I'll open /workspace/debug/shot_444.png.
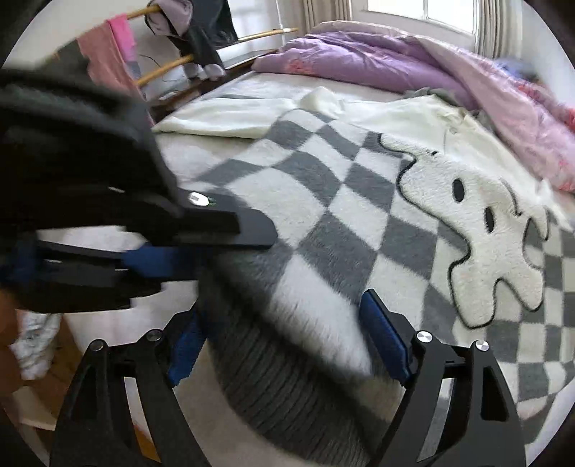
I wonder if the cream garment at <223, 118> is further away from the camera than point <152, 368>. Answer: yep
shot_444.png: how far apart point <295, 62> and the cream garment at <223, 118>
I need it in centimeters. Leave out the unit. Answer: 44.4
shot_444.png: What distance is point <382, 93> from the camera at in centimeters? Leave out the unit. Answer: 52.8
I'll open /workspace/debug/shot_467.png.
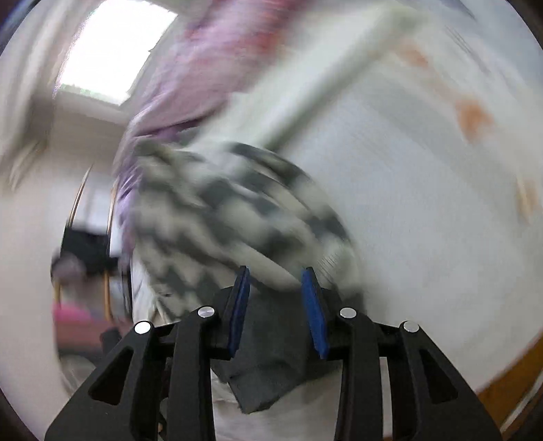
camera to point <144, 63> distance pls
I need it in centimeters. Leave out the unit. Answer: 195.4
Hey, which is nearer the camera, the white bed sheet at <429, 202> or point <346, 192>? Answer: white bed sheet at <429, 202>
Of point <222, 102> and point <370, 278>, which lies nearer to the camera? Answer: point <370, 278>
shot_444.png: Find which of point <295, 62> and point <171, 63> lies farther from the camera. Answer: point <171, 63>
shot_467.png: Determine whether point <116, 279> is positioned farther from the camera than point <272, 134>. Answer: yep
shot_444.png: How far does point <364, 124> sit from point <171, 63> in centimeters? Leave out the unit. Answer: 136.8
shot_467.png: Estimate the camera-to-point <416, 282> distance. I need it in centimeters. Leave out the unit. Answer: 14.6
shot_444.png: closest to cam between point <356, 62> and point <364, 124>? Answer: point <364, 124>
